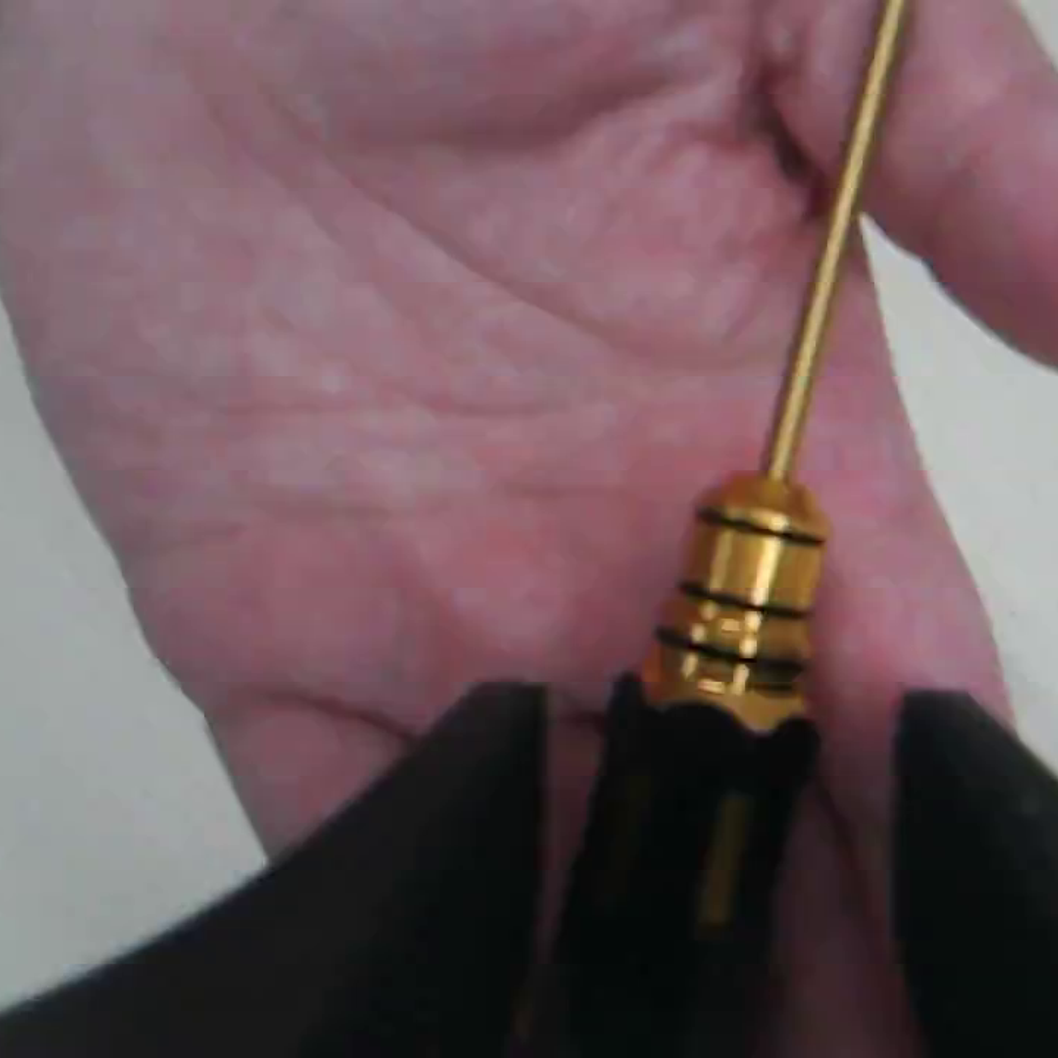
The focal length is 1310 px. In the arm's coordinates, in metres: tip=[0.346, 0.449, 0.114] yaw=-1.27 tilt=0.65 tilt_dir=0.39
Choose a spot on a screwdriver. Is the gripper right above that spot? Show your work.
Screwdriver: pixel (736, 601)
Going straight down, the gripper lands at: (723, 785)
Gap right in the picture ≈ 0.002 m
Gap up in the picture ≈ 0.015 m
Picture right, in the arm's axes = (cos(yaw), sin(yaw)) = (cos(-1.27), sin(-1.27)) = (0.296, -0.955)
Picture up, in the arm's axes = (-sin(yaw), cos(yaw)) = (0.955, 0.296)
Move = gap right × picture right + gap up × picture up = 0.002 × (0.296, -0.955) + 0.015 × (0.955, 0.296) = (0.015, 0.003) m
Goal = tip + move = (0.346, 0.449) + (0.015, 0.003) = (0.361, 0.452) m
Distance to move = √(0.015² + 0.003²) = 0.015 m
Lined up (within 0.02 m)? 0.015 < 0.02, so yes
